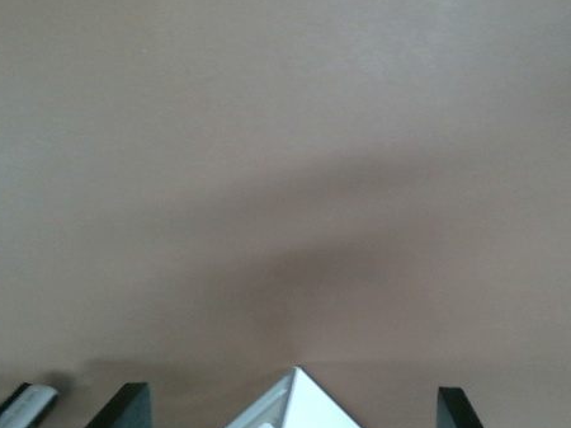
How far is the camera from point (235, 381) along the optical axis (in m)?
0.52

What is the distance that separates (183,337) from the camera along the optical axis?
51.3 centimetres

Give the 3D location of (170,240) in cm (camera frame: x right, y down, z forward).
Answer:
(-11.1, 2.6, 49.0)

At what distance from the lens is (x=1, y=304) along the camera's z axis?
0.53m

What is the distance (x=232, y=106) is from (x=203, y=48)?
0.06 metres

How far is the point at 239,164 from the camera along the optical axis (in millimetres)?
463

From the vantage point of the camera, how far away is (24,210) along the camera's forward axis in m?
0.51

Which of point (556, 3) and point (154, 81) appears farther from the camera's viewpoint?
point (154, 81)

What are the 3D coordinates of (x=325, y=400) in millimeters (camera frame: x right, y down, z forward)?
(40, 187, 488)

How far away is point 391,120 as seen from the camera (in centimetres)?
43.3

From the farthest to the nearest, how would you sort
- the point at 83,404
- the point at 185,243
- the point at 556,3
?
the point at 83,404
the point at 185,243
the point at 556,3

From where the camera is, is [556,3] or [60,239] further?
[60,239]

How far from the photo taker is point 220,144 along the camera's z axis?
46.1 cm

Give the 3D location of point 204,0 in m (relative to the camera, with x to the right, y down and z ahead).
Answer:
(-0.069, -0.185, 0.434)

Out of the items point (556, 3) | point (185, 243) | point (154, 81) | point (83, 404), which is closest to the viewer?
point (556, 3)

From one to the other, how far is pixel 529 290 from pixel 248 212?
280 millimetres

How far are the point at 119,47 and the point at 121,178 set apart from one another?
4.68 inches

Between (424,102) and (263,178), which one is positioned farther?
(263,178)

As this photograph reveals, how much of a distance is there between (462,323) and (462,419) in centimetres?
37.2

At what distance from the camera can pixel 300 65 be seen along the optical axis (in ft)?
1.43

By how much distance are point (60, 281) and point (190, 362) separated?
0.511 ft

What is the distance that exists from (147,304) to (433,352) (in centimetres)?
29.2

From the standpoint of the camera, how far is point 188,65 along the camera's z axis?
449 millimetres
